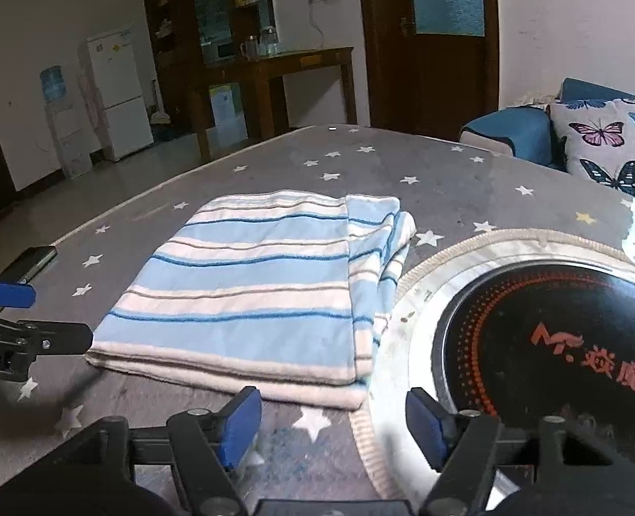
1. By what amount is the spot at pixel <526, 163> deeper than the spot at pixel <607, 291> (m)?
about 0.243 m
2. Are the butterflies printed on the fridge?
No, on the cushion.
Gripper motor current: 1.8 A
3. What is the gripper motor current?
1.8 A
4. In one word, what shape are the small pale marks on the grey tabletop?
Stars
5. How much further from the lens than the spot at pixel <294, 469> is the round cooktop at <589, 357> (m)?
about 0.035 m
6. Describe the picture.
A folded striped towel lies on a star-patterned table beside a black disc with red markings, with black gripper parts in front and a room with a fridge, a wooden table and a door behind.
